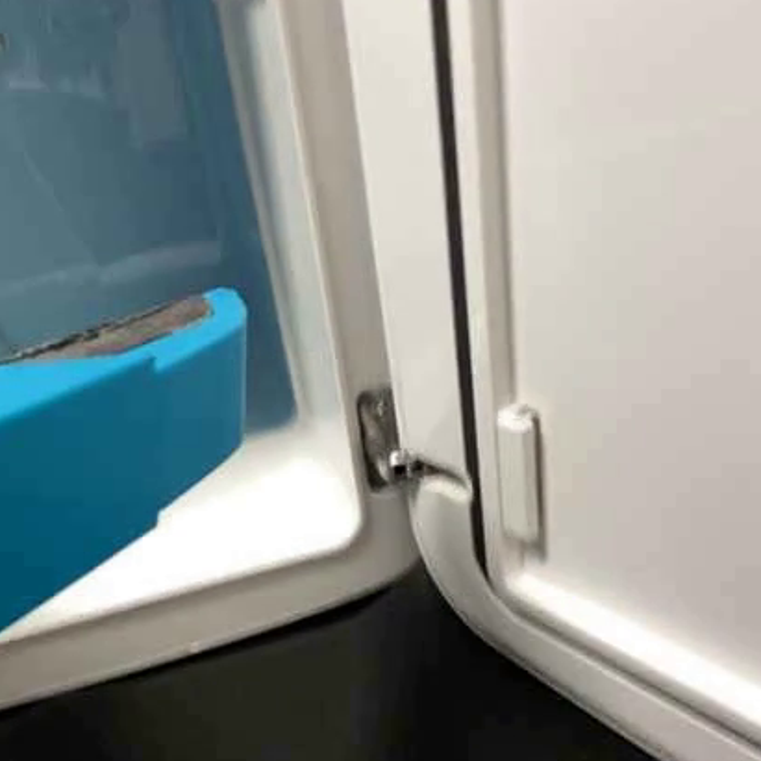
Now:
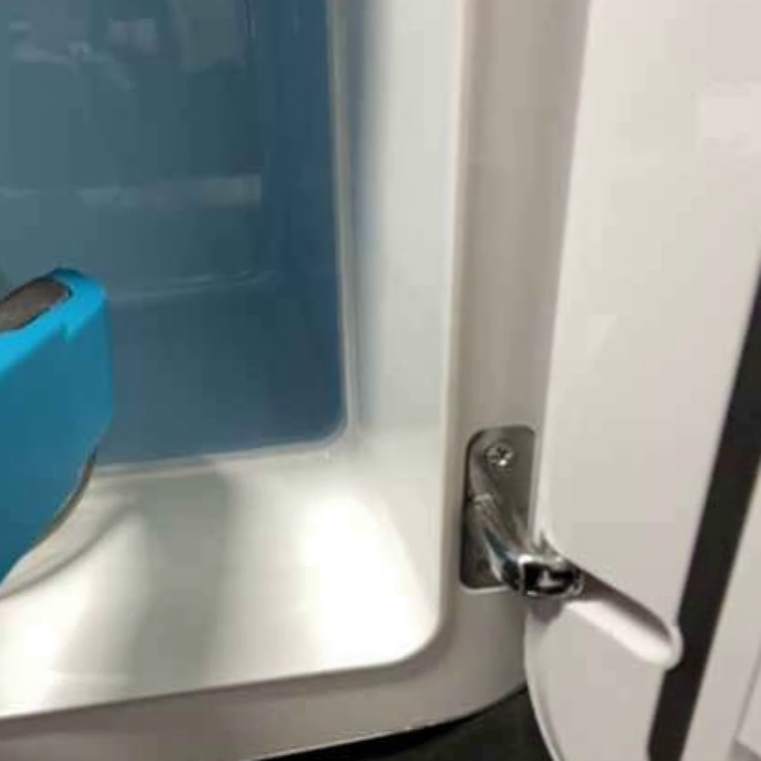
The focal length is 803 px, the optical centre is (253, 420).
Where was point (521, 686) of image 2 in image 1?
[421, 555]
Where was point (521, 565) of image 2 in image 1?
[393, 467]
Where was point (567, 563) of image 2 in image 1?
[417, 461]
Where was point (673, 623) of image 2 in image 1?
[466, 476]
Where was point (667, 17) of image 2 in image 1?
[396, 178]
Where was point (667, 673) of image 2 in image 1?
[470, 505]
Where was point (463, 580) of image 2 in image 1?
[372, 490]
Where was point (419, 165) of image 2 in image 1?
[306, 248]
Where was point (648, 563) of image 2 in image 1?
[448, 446]
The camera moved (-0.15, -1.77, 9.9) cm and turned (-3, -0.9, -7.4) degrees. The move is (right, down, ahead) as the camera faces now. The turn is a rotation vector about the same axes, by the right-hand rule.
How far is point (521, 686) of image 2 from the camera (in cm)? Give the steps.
In image 1: (421, 555)
Lens distortion: small
With the camera's turn undone = (421, 555) rotated by (3, 0.9, 7.4) degrees = (417, 534)
Disparity in y = 534 − 686 = -152 px
Pixels from centre = 534 − 420 = 114 px
Depth = (focal length × move down − pixels from centre × move ahead) ÷ disparity = (803 × (-1.77) − 114 × 9.9) ÷ (-152) = (-1421.31 − 1128.6) ÷ (-152) = -2549.91 ÷ (-152) = 16.8 cm
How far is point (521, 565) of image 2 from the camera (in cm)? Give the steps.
In image 1: (393, 467)
Lens distortion: small
With the camera's turn undone = (393, 467) rotated by (3, 0.9, 7.4) degrees = (401, 444)
Disparity in y = 444 − 565 = -121 px
Pixels from centre = 444 − 420 = 24 px
Depth = (focal length × move down − pixels from centre × move ahead) ÷ disparity = (803 × (-1.77) − 24 × 9.9) ÷ (-121) = (-1421.31 − 237.6) ÷ (-121) = -1658.91 ÷ (-121) = 13.7 cm
